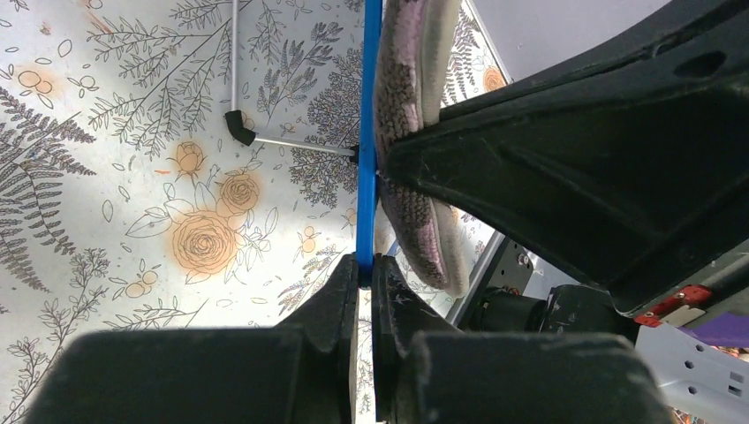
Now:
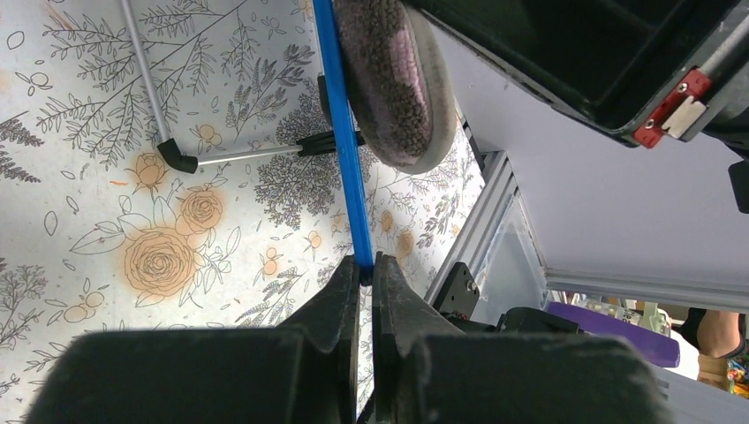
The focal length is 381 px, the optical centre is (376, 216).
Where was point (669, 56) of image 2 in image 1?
moved
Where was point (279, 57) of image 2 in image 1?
[306, 37]
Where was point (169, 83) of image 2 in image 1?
[201, 74]
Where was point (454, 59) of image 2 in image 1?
[499, 19]
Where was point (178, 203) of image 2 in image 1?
[217, 187]
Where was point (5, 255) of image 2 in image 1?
[73, 240]
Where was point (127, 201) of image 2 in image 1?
[171, 188]
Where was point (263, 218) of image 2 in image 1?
[299, 198]
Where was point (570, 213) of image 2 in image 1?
hidden
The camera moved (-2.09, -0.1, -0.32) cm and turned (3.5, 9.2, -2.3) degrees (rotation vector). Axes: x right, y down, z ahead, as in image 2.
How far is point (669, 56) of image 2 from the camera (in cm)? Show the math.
Same point in image 1: it moved, so can't triangulate
Depth by eye ≈ 9.2 cm
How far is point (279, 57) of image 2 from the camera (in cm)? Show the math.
Same point in image 1: (306, 37)
Lens distortion: small
With the camera's turn undone = (306, 37) rotated by (-3.5, -9.2, 2.3) degrees = (250, 54)
Disparity in x = 250 - 279 = -29 px
Pixels from centre = 250 - 376 = -126 px
Depth = (focal length * move right - pixels from centre * move ahead) / disparity = (381 * (-2.09) - (-126) * (-0.32)) / (-29) = (-796.29 - 40.32) / (-29) = -836.61 / (-29) = 28.8 cm
